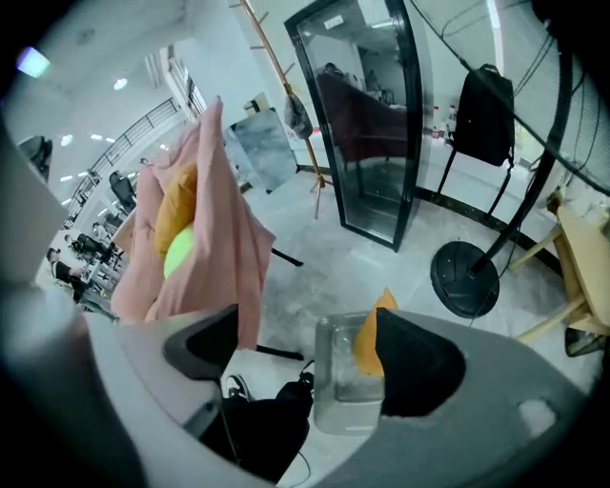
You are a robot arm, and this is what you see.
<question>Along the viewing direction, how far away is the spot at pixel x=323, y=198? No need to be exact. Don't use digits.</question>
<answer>One hundred nineteen centimetres.</answer>
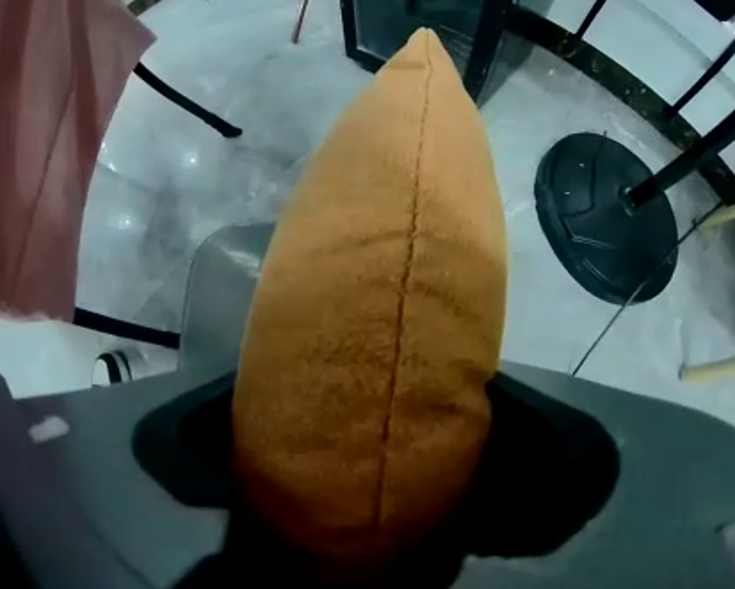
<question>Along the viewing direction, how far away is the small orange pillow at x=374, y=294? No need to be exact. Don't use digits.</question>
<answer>Seven centimetres.</answer>
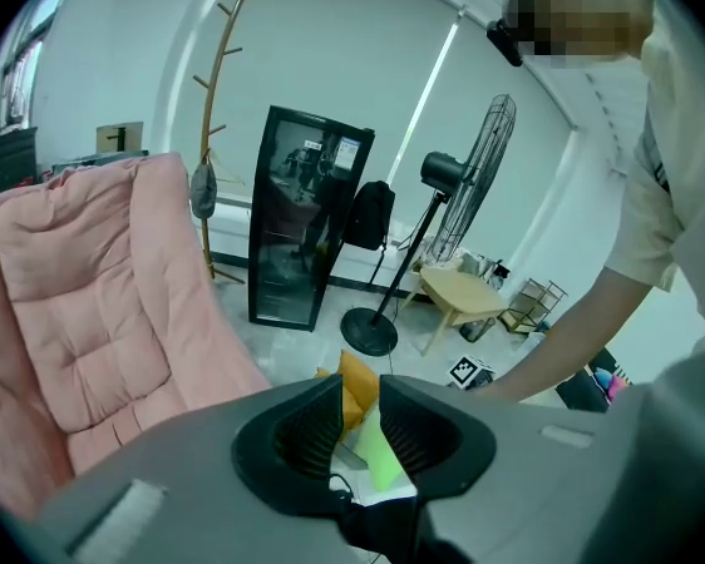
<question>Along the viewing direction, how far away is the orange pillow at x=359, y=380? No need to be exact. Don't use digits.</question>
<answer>Sixty-one centimetres.</answer>
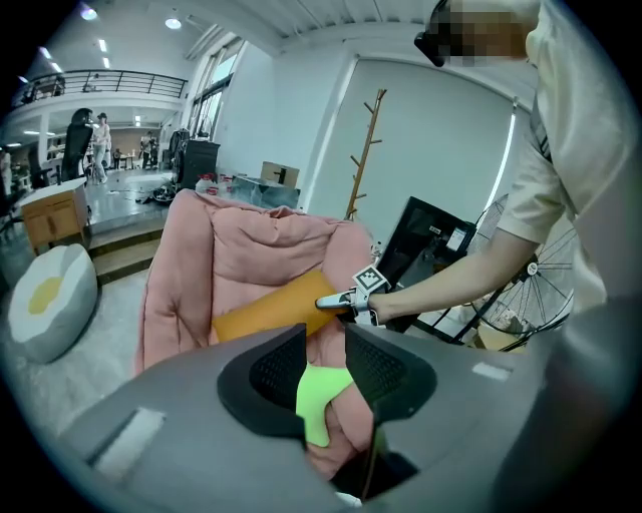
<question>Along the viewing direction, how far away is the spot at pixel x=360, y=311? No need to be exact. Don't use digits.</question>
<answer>Thirty-seven centimetres.</answer>
